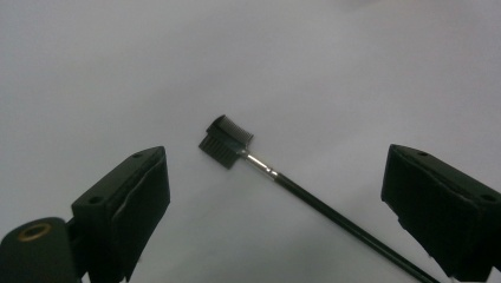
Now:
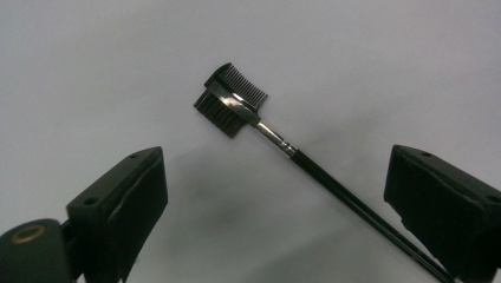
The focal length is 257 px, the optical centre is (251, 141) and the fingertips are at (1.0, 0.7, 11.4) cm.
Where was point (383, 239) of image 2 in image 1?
[371, 251]
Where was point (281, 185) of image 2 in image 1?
[271, 204]
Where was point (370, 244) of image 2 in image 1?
[358, 255]
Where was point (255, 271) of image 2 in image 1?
out of view
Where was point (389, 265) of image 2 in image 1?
[379, 275]
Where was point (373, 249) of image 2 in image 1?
[361, 259]
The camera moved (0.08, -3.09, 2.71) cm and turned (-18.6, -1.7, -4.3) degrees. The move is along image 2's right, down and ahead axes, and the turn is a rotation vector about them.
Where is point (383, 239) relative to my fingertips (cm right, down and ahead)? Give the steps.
Match in image 1: (371, 251)
Lens distortion: small
With the camera's turn undone = (371, 251) rotated by (18.6, 1.7, 4.3) degrees = (365, 171)
Parallax in y = 171 - 239 = -68 px
Pixels from centre = 171 - 141 = 30 px
Depth = (focal length · move down - pixels from centre · move ahead) / parallax = (257 · (-3.09) - 30 · 2.71) / (-68) = (-794.13 - 81.3) / (-68) = -875.43 / (-68) = 12.9 cm
Right of the camera = (x - centre x) · depth / focal length = (383 - 251) · 12.9 / 257 = 6.6 cm
Down from the camera = (y - centre y) · depth / focal length = (239 - 141) · 12.9 / 257 = 4.9 cm
From the fingertips = (right, down, depth) - fingertips = (6.6, 4.9, 12.9) - (1.0, 0.7, 11.4) = (5.6, 4.2, 1.5) cm
Between the fingers? no
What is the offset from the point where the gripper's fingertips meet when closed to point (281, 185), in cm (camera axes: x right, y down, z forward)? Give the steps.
Match in image 1: (271, 204)
Lens distortion: small
With the camera's turn undone = (271, 204) rotated by (18.6, 1.7, 4.3) degrees = (277, 121)
Parallax in y = 121 - 185 = -64 px
Pixels from centre = 121 - 141 = -20 px
Depth = (focal length · move down - pixels from centre · move ahead) / parallax = (257 · (-3.09) - (-20) · 2.71) / (-64) = (-794.13 - (-54.2)) / (-64) = -739.93 / (-64) = 11.6 cm
Right of the camera = (x - centre x) · depth / focal length = (281 - 251) · 11.6 / 257 = 1.4 cm
Down from the camera = (y - centre y) · depth / focal length = (185 - 141) · 11.6 / 257 = 2.0 cm
From the fingertips = (right, down, depth) - fingertips = (1.4, 2.0, 11.6) - (1.0, 0.7, 11.4) = (0.4, 1.3, 0.2) cm
Between the fingers? maybe
